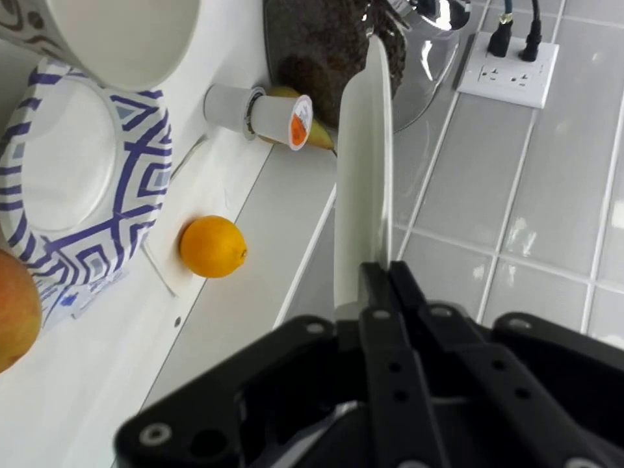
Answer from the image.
> how far the plate at (361, 188) from the surface at (134, 399)
approximately 17.3 in
> What's nearer the camera in this picture, the plate at (361, 188) or the surface at (134, 399)?
the plate at (361, 188)
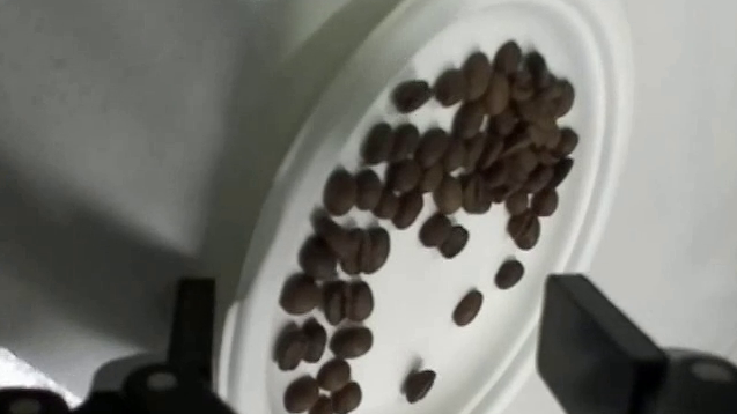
> how far the beans at (509, 146) from the surface at (441, 397)
approximately 3.1 in
> What's nearer the camera in this picture, the plate at (407, 308) or the surface at (222, 108)?
the surface at (222, 108)
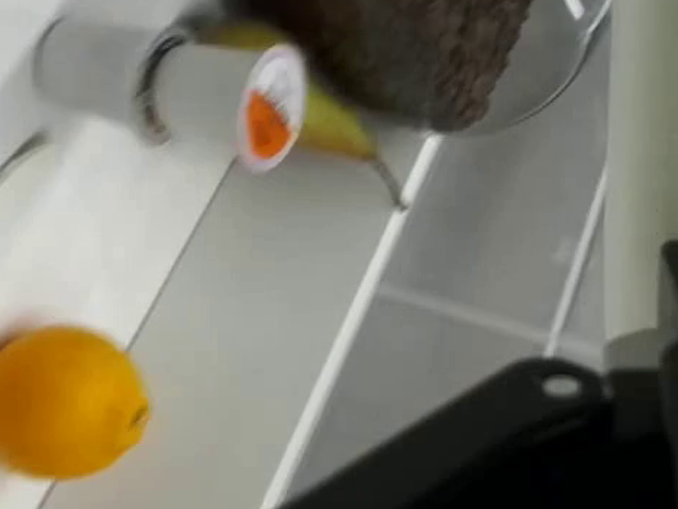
> how far the surface at (491, 260) from the plate at (667, 34)
approximately 17.3 in
> What's nearer the camera in this picture, the surface at (258, 103) or the plate at (667, 34)?
the plate at (667, 34)
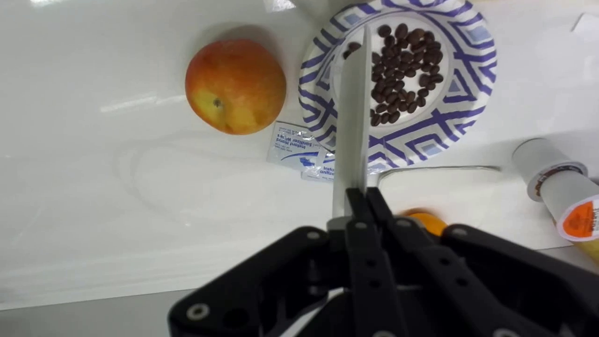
> how far the blue-patterned paper bowl at (467, 94) from the surface at (175, 184)
approximately 12.5 in
> What's nearer the camera in this picture, the blue-patterned paper bowl at (467, 94) or the surface at (17, 186)?
the blue-patterned paper bowl at (467, 94)
